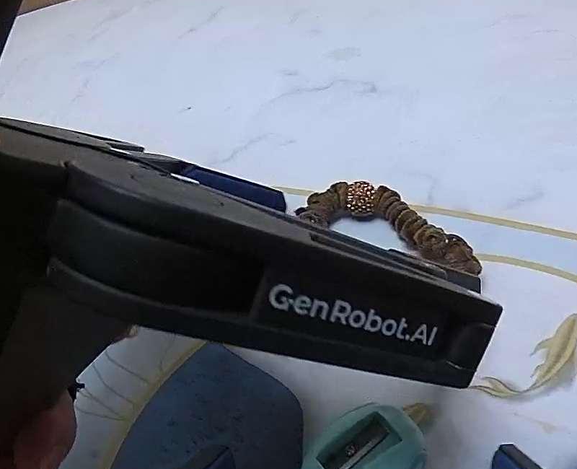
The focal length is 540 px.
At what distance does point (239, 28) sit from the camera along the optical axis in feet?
1.333

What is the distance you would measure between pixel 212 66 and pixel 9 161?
1.034 feet

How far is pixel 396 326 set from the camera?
9.4 cm

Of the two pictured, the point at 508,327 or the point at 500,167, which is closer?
the point at 508,327

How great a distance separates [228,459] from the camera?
0.119m

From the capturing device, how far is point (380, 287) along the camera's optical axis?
3.56 inches

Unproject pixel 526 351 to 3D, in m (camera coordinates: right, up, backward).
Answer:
(0.084, -0.040, -0.175)

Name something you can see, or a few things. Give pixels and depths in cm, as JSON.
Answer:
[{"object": "teal pencil sharpener", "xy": [364, 464], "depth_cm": 14.2}, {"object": "scrunchie", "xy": [405, 224], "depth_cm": 21.6}]

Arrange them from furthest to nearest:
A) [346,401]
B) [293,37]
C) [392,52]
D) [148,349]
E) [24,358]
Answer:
[293,37]
[392,52]
[148,349]
[346,401]
[24,358]

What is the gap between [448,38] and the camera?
33.1cm

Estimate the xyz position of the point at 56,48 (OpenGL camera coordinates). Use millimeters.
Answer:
(-243, 199, -504)

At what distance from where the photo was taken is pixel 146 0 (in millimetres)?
525

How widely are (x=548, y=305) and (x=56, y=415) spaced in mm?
171

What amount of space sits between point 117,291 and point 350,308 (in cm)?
3.8

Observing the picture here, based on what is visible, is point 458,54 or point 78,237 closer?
point 78,237

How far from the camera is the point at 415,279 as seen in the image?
93 millimetres

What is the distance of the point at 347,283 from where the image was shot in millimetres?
88
